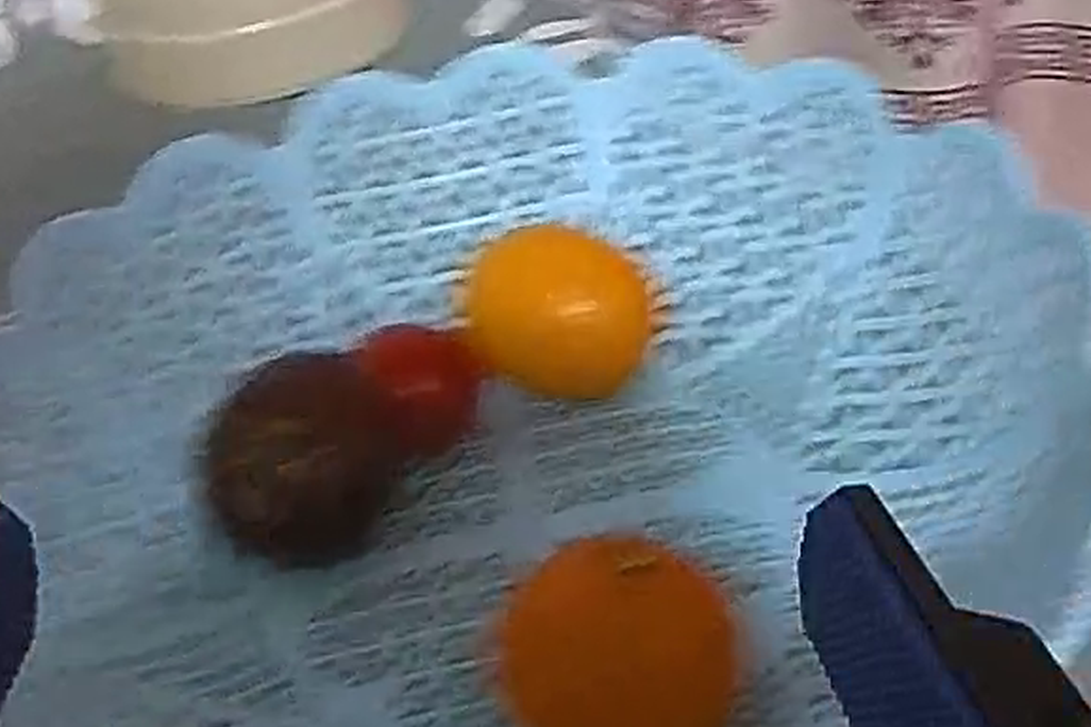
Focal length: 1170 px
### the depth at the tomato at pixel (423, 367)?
About 23.6 centimetres.

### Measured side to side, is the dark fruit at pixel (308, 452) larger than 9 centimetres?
Nope.

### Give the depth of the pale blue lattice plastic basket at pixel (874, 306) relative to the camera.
About 22.6 centimetres.

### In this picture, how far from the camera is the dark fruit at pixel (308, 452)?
About 21.3 centimetres.

